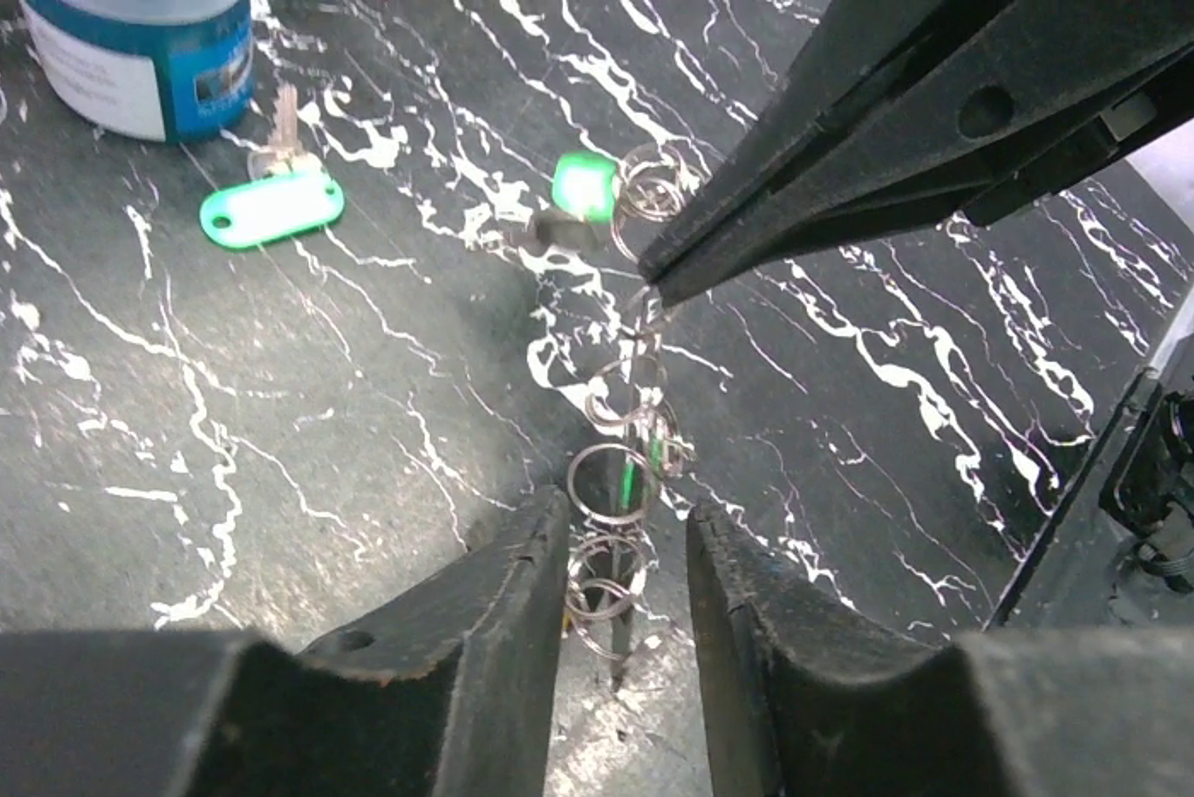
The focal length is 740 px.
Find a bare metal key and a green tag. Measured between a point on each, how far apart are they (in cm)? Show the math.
Bare metal key: pixel (275, 161), depth ≈ 27.0 cm
Green tag: pixel (270, 209), depth ≈ 26.0 cm
Offset in the image plane ≈ 2.1 cm
Depth offset = 27.0 - 26.0 = 1.0 cm
Straight-line distance = √(offset in the image plane² + depth offset²) = √(2.1² + 1.0²) = 2.3 cm
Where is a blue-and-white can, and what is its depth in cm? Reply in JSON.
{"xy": [145, 60], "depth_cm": 22.6}
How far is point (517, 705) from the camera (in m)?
0.096
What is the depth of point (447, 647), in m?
0.070
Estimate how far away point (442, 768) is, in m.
0.060
